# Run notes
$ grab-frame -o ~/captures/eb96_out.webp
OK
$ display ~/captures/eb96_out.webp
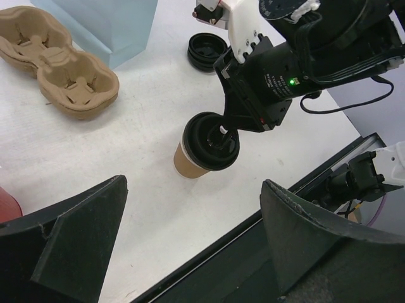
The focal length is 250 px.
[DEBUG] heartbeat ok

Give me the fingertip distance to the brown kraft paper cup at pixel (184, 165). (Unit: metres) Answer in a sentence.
The gap from the gripper tips to the brown kraft paper cup at pixel (184, 165) is around 0.27 m.
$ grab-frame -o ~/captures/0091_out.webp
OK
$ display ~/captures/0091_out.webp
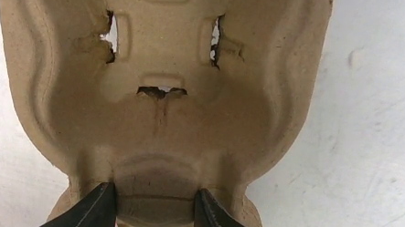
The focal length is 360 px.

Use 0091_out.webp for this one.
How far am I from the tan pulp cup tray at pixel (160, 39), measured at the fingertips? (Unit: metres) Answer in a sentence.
The tan pulp cup tray at pixel (160, 39) lies roughly 0.06 m from the fingertips.
